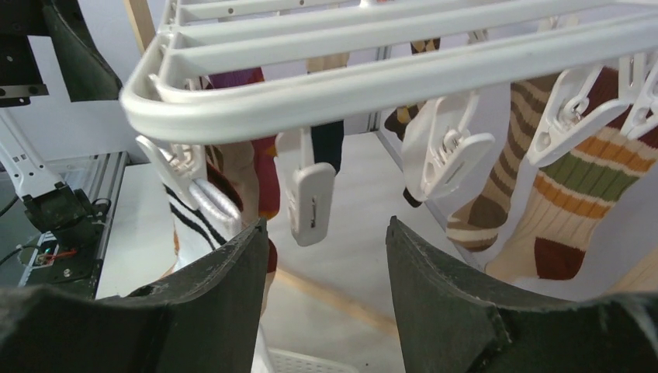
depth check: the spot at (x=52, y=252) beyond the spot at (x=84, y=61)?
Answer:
Yes.
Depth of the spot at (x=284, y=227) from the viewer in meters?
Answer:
Roughly 0.736m from the viewpoint.
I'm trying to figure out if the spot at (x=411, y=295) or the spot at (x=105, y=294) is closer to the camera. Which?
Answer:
the spot at (x=411, y=295)
